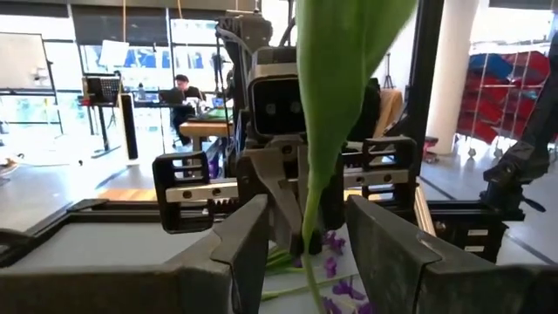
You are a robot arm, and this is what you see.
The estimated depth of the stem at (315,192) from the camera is 11 centimeters.
